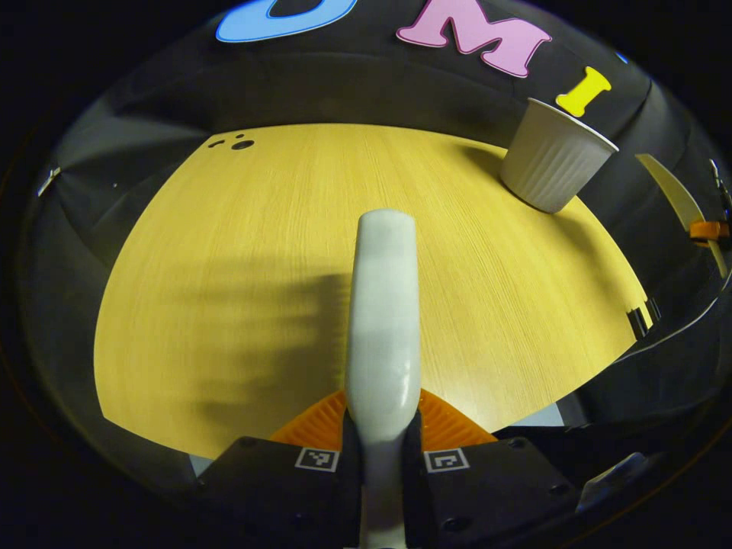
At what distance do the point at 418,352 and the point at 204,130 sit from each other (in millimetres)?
772

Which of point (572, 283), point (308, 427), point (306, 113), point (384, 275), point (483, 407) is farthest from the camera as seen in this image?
point (306, 113)

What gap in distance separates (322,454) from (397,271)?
4.18 inches

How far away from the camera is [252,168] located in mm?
383

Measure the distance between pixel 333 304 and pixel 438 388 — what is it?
0.478 feet

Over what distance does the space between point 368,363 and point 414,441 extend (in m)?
0.047

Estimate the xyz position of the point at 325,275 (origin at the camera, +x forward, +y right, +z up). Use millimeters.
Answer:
(269, -46, -1)

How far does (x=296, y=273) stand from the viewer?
267 millimetres

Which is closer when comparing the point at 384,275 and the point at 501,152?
the point at 384,275

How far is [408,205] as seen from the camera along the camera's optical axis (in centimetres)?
36.6

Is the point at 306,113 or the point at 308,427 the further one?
the point at 306,113

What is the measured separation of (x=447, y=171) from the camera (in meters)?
0.449

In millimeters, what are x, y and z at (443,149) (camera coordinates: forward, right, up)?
(510, 187, 353)

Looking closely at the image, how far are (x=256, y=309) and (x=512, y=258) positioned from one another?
1.178 ft

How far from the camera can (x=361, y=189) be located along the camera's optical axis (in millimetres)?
375

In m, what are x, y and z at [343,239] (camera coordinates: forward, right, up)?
(0.304, -0.029, 0.051)

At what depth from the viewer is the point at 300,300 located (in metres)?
0.248

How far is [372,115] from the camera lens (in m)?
0.508

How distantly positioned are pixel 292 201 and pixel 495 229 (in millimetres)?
326

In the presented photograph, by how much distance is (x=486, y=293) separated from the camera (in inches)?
11.16

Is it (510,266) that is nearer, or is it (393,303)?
(393,303)

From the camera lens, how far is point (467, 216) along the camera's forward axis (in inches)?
14.52

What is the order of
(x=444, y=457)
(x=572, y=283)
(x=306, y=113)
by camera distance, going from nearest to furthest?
(x=444, y=457) → (x=572, y=283) → (x=306, y=113)
